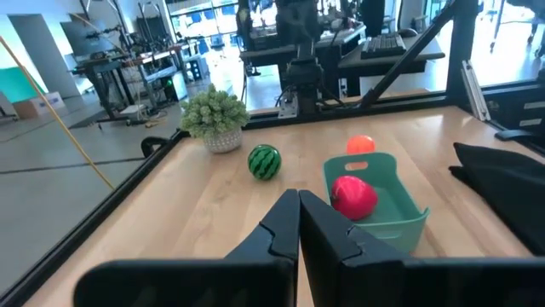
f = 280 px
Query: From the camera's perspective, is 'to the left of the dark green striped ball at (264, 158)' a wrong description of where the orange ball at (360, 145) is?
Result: yes
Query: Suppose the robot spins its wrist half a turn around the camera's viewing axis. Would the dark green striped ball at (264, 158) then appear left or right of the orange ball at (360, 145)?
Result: right
